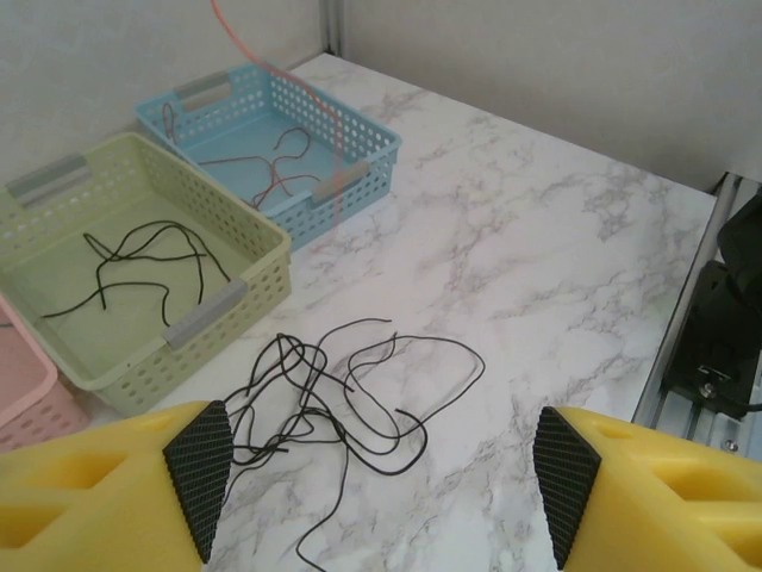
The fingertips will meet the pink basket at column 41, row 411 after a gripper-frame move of 256 millimetres left, 176 millimetres down and 179 millimetres forward.
